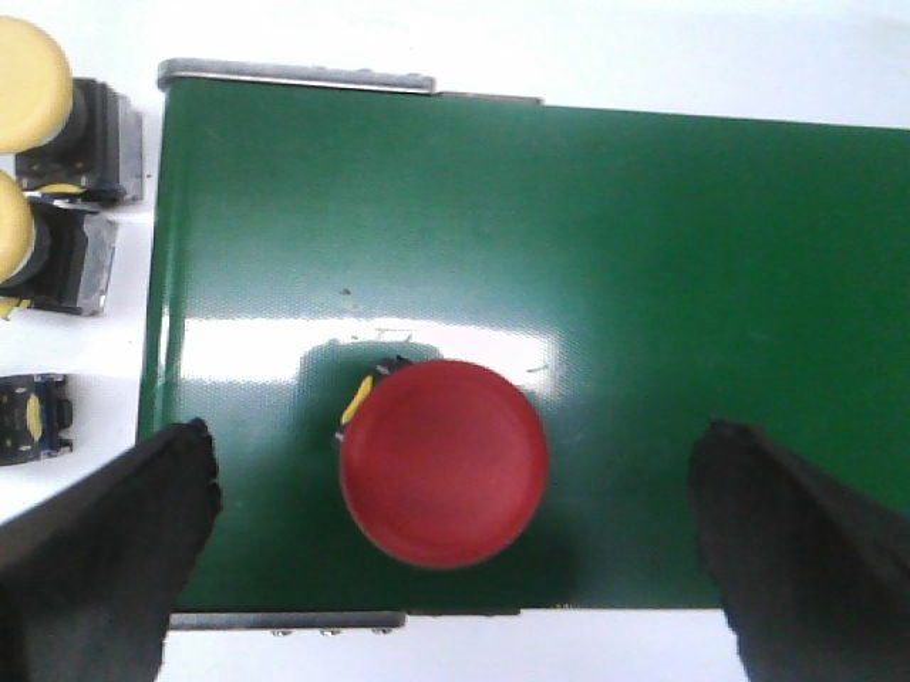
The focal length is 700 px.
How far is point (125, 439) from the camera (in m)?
0.25
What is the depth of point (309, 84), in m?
0.20
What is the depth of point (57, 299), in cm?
22.6
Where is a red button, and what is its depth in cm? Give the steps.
Position in the image: (444, 448)
Opposite edges: (341, 464), (548, 464)
Apparent size = 548 − 341 = 207 px
Real size ≈ 4.3 cm
Depth = focal length × real size / apparent size = 700 × 4.3 / 207 = 14.5 cm
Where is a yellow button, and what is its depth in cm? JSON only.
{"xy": [36, 78], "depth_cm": 18.9}
